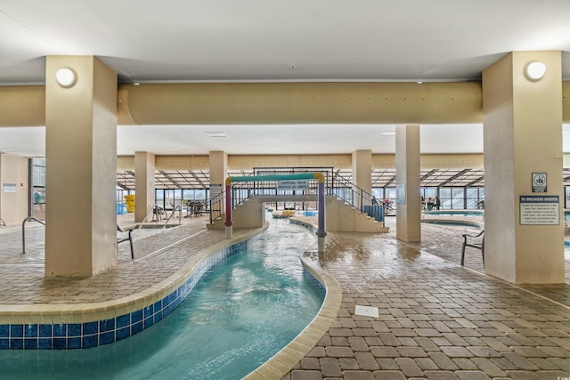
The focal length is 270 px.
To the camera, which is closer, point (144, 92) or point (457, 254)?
point (144, 92)

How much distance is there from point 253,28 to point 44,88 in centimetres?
386

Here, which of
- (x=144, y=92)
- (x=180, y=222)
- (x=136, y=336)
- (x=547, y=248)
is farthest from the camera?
(x=180, y=222)

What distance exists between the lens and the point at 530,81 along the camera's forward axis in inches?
135

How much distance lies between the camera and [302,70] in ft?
13.1

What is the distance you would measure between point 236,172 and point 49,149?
14820 millimetres

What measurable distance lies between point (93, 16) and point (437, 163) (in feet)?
44.6

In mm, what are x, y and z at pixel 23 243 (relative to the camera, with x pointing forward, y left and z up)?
(5285, 5124, -1048)

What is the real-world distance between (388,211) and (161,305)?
16770mm

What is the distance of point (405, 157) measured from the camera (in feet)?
21.4

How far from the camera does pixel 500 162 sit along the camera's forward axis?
142 inches

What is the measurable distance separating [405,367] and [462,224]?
11495mm

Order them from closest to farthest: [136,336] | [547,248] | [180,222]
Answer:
[136,336], [547,248], [180,222]

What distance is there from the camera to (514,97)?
342cm

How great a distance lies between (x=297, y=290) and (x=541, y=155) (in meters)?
3.69

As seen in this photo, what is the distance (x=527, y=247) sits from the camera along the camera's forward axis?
3.42 metres

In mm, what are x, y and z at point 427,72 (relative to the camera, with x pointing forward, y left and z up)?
(4078, -2149, 1778)

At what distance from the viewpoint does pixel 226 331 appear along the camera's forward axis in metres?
2.97

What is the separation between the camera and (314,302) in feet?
11.9

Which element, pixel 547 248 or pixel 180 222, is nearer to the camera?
pixel 547 248

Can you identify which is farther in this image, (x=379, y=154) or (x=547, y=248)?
(x=379, y=154)

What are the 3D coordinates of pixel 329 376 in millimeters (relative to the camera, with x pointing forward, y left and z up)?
(1729, -283, -1199)

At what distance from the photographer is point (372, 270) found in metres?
4.06
